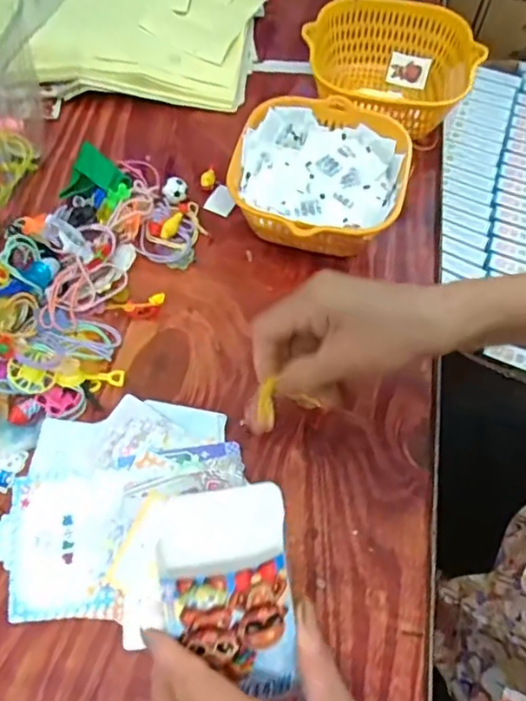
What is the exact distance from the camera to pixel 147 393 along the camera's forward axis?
41.7 cm

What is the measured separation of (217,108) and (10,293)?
0.283 metres

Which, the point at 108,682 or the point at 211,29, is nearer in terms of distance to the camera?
the point at 108,682

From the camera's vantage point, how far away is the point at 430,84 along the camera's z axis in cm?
58.1

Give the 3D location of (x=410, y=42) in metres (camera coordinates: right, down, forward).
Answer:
(0.150, -0.312, 0.570)

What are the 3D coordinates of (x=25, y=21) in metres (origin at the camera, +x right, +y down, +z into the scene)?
(-0.184, -0.255, 0.437)

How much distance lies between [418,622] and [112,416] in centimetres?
24.2

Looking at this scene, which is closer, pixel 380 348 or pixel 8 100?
pixel 380 348

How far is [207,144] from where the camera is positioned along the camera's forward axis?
0.534 metres

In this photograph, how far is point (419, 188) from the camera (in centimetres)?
50.4

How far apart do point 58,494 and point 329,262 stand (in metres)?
0.275

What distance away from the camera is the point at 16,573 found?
1.153 ft

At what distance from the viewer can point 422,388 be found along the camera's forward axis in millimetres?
418

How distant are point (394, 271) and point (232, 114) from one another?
0.773 feet

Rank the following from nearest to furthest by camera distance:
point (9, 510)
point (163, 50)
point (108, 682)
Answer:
point (108, 682) → point (9, 510) → point (163, 50)

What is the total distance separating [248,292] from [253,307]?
1.5 cm

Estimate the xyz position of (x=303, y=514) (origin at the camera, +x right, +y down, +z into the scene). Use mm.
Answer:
(27, 111, 379)

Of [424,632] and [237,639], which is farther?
[424,632]

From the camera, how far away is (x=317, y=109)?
1.580 feet

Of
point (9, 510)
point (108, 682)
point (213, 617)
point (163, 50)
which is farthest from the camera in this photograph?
point (163, 50)

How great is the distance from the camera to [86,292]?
1.463ft

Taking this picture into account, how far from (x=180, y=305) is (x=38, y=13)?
0.252 meters

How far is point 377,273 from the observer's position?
47.8 centimetres
